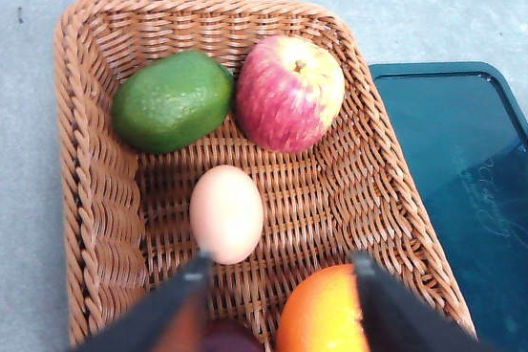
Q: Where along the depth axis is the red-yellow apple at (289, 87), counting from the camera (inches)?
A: Approximately 10 in
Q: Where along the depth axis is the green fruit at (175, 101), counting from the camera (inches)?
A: Approximately 10 in
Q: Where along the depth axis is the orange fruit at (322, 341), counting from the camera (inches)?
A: Approximately 8 in
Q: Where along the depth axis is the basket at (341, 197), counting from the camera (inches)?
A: Approximately 12 in
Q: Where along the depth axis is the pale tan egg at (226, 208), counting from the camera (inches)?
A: Approximately 10 in
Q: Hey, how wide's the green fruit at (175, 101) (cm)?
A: Approximately 5 cm
